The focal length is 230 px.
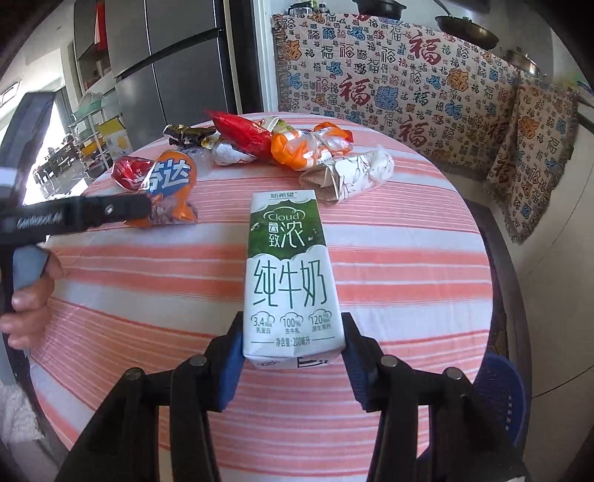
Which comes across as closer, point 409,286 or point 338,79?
point 409,286

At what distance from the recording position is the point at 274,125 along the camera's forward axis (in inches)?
12.34

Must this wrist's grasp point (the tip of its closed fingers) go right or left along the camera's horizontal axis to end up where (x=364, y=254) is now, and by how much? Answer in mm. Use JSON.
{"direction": "right", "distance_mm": 55}

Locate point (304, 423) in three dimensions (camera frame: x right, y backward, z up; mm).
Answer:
(7, -96, -88)

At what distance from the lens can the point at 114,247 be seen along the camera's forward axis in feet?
0.606

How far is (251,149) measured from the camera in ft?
0.792

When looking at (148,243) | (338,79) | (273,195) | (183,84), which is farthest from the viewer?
(183,84)

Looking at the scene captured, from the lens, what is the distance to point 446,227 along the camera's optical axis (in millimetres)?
189

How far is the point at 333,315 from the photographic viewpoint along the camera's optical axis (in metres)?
0.099

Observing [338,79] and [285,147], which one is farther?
[338,79]

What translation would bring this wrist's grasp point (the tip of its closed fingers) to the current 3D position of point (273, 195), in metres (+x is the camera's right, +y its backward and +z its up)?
(-0.013, -0.017, 0.076)

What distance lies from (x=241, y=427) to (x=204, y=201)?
0.209m

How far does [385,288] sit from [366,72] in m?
0.794

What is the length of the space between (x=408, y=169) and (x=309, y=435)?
12.21 inches

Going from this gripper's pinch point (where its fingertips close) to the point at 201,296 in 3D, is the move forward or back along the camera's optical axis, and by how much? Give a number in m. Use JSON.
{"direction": "forward", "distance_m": 0.020}

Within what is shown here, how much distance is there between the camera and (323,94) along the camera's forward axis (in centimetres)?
67.9

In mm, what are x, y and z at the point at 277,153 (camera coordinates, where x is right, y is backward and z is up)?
(-14, -193, 94)

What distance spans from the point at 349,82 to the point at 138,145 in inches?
49.35

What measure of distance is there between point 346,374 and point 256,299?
2.62 inches

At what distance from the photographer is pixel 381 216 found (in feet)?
0.652

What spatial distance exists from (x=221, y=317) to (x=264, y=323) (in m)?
0.054

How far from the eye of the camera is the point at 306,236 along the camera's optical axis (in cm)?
12.5

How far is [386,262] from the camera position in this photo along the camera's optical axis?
16.4cm

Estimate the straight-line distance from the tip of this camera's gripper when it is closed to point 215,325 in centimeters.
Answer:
5.1

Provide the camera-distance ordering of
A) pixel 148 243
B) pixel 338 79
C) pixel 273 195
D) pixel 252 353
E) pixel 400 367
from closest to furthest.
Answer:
1. pixel 400 367
2. pixel 252 353
3. pixel 273 195
4. pixel 148 243
5. pixel 338 79

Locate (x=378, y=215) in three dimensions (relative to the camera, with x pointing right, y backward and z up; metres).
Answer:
(0.081, -0.199, 0.037)
